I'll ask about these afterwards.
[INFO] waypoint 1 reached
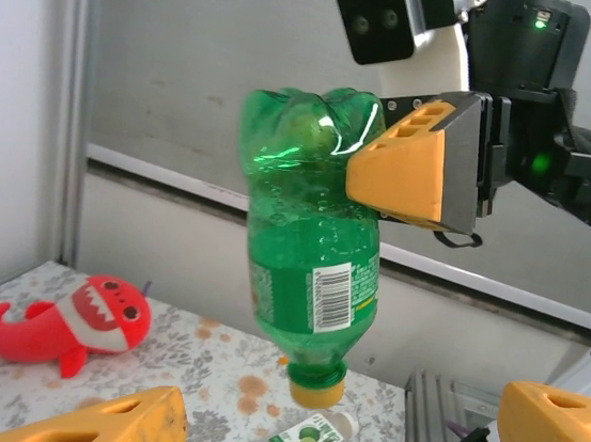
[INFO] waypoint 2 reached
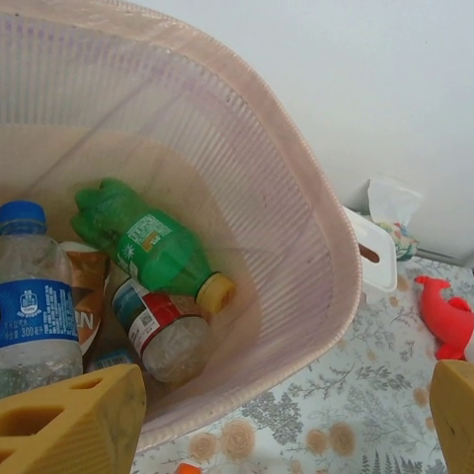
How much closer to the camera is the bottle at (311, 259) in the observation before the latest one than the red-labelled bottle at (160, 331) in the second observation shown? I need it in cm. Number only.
14.9

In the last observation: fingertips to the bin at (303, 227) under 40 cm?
yes

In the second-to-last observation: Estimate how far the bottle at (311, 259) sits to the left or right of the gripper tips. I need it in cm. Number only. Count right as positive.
-1.2

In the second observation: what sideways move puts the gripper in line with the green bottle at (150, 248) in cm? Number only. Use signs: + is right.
-10.6

